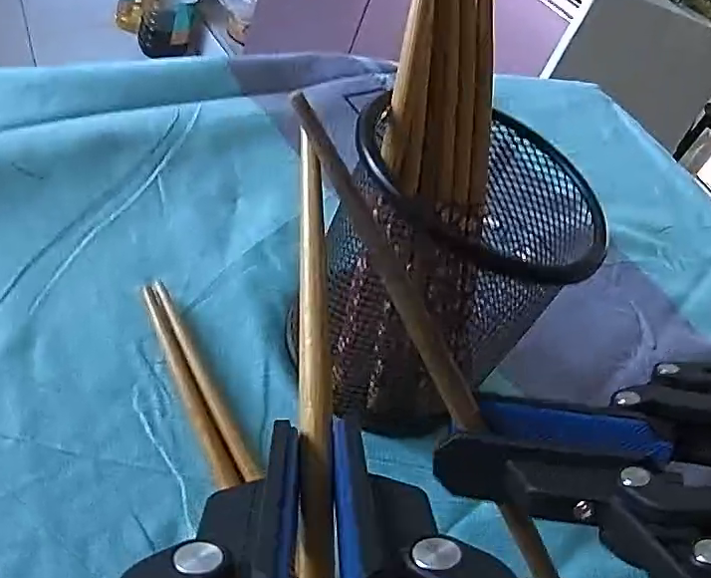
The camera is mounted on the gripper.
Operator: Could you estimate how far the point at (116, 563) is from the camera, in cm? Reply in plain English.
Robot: The point at (116, 563) appears at a camera distance of 15.7 cm.
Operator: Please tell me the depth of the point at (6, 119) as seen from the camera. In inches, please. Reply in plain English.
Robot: The point at (6, 119) sits 9.6 in from the camera.
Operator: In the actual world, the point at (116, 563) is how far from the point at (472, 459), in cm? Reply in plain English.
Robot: Between the point at (116, 563) and the point at (472, 459), the distance is 10.6 cm.
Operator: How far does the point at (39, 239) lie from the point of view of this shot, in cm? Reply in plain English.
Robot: From the lens, the point at (39, 239) is about 21.9 cm away.
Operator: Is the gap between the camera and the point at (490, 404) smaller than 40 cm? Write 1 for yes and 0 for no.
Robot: 1
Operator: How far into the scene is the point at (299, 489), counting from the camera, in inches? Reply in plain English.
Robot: The camera is separated from the point at (299, 489) by 4.0 in.
